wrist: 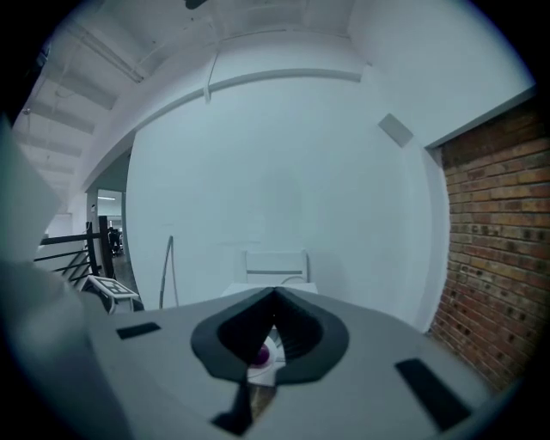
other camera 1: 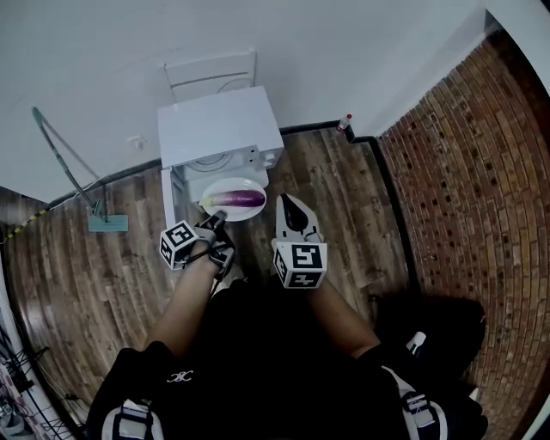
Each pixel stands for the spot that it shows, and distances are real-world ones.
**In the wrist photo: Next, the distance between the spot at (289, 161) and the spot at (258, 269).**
Roughly 0.628 metres

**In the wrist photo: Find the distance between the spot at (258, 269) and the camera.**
Roughly 0.697 metres

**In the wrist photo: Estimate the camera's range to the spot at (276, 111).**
Roughly 0.689 metres

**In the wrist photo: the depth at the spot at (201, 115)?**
Roughly 0.745 metres

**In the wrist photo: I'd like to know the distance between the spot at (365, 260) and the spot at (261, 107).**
Roughly 1.162 metres

